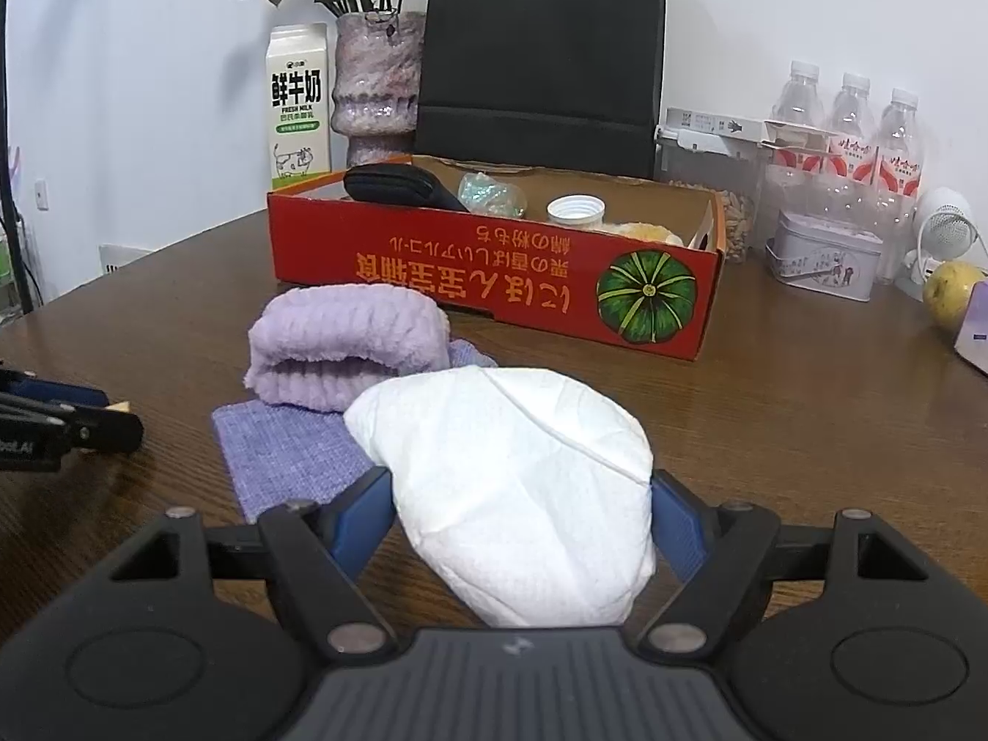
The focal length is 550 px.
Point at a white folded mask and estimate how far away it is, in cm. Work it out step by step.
Position in the image: (518, 467)
Opposite edges: (394, 500), (651, 492)
Size in pixels = √((651 - 394)² + (500 - 492)²) = 257 px
Actual size ≈ 6.4 cm
Depth = focal length · actual size / size in pixels = 550 · 6.4 / 257 = 13.7 cm
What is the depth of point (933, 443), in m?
0.249
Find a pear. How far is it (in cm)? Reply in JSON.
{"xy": [954, 282], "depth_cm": 37.8}
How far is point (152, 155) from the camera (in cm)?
85.4
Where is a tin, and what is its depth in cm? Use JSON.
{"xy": [825, 260], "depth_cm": 45.1}
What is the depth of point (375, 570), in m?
0.173
